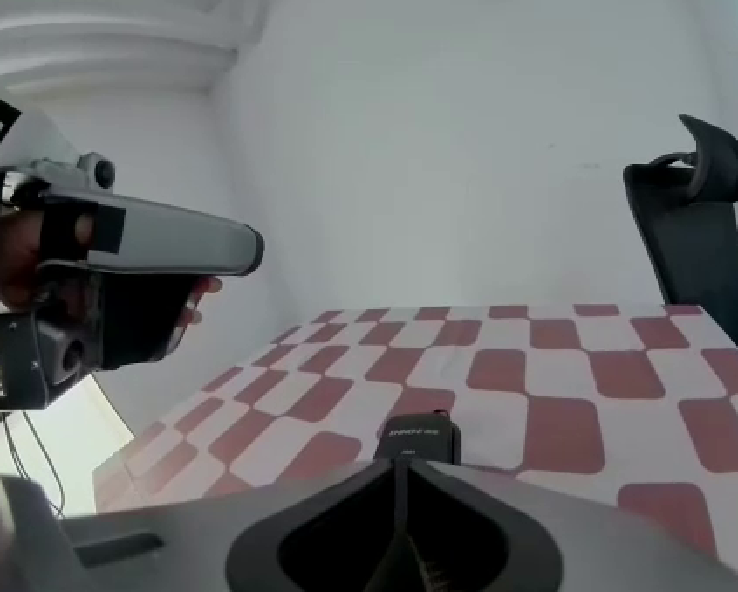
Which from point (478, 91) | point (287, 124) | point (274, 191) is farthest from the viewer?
point (274, 191)

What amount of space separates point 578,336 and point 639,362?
0.286 feet

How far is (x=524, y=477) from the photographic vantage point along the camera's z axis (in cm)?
14.4

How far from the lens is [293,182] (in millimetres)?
1201

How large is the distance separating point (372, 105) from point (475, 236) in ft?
2.069

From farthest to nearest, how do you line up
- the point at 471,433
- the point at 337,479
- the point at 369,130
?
the point at 369,130, the point at 471,433, the point at 337,479

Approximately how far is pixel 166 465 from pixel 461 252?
1.002 m

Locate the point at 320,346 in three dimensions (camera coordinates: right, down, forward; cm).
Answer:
(-9.1, 9.2, 48.0)

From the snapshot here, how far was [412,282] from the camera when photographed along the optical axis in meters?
1.095

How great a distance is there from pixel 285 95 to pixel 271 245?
29.27 inches

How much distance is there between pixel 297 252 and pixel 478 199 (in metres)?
0.894

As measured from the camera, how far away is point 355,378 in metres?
0.344

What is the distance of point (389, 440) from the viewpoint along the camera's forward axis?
153mm

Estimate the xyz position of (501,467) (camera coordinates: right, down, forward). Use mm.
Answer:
(99, 129, 159)

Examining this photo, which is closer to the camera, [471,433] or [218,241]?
[218,241]

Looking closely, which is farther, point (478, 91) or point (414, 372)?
point (478, 91)

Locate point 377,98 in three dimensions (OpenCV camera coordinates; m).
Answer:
(0.018, -0.742, 0.885)

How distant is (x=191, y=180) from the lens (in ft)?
4.001

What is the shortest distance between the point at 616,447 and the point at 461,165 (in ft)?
3.033

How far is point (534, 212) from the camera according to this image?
778mm

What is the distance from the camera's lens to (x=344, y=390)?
12.79 inches

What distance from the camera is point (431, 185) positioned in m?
0.920

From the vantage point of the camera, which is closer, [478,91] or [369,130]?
[478,91]
